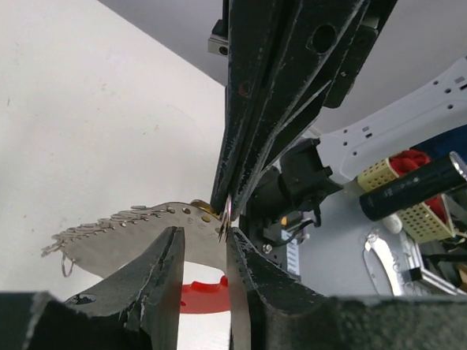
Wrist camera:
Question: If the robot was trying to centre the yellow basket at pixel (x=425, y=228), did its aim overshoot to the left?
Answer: yes

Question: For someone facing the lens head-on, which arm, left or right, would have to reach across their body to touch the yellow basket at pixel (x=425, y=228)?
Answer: right

